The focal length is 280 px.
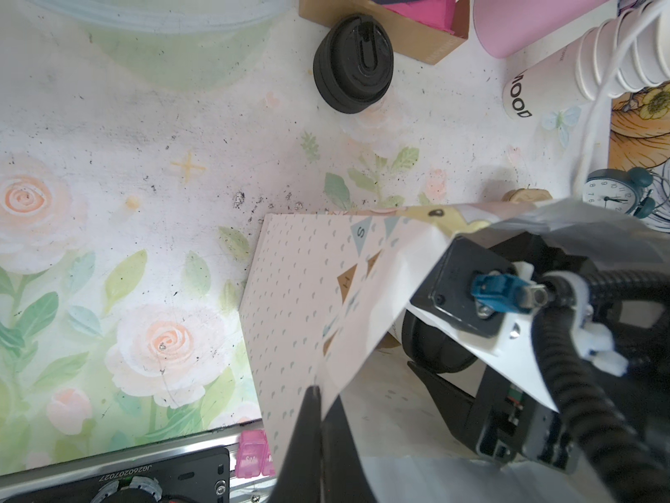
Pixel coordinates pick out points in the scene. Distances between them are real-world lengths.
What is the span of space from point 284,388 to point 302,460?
0.208ft

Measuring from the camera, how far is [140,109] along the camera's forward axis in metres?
0.264

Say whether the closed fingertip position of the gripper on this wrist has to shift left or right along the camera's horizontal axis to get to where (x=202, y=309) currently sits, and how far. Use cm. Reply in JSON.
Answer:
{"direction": "left", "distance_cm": 13.9}

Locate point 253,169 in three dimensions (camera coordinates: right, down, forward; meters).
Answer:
(-0.093, -0.087, 0.311)

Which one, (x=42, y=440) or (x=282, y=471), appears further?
(x=42, y=440)

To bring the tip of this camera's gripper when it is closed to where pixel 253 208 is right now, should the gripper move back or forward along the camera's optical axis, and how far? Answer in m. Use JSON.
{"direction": "forward", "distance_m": 0.218}

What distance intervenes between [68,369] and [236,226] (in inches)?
7.79

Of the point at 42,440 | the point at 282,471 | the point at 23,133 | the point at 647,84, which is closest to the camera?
the point at 282,471

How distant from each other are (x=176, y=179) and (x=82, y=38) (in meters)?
0.137

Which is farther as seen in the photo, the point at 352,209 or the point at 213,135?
the point at 352,209

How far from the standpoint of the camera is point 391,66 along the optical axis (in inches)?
13.01

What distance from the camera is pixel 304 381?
0.367 ft

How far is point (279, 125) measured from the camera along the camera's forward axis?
321 mm

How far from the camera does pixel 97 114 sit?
0.822ft

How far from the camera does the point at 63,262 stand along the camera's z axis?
24.8cm

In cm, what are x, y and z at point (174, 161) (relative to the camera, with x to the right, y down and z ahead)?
(-16.4, -8.6, 27.9)

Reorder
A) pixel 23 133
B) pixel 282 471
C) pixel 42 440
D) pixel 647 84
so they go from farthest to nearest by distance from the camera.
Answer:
pixel 647 84, pixel 42 440, pixel 23 133, pixel 282 471

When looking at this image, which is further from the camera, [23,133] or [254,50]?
[254,50]

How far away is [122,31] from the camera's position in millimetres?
254

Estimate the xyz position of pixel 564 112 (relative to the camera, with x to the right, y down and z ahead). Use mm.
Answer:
(427, -244, 537)

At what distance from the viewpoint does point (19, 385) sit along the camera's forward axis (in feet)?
0.790

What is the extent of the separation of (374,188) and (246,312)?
223 millimetres

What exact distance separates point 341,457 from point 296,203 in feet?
0.951

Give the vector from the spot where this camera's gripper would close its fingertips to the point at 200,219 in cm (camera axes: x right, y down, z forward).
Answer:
(-14.0, -8.0, 19.6)

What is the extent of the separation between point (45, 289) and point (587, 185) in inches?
31.41

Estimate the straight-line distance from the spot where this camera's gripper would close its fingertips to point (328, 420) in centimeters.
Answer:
2.0

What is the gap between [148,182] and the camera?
271 millimetres
